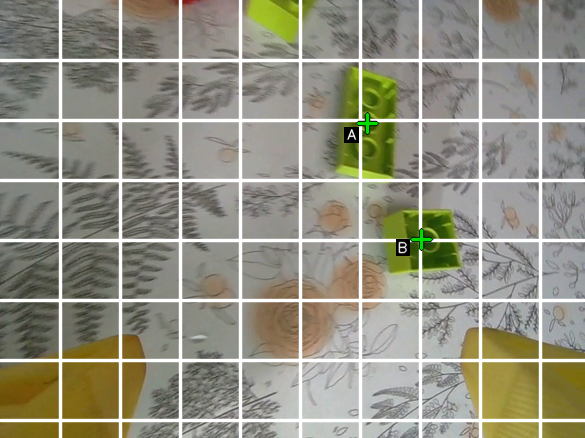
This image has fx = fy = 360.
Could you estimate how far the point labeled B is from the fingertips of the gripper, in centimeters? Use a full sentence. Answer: The distance separating the point labeled B from the fingertips is 12.0 centimetres.
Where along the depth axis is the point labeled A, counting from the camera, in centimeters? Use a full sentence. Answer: Measured from the camera, the point labeled A is 20.5 centimetres away.
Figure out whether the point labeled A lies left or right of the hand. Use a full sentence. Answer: Relative to the end effector, the point labeled A falls on the right.
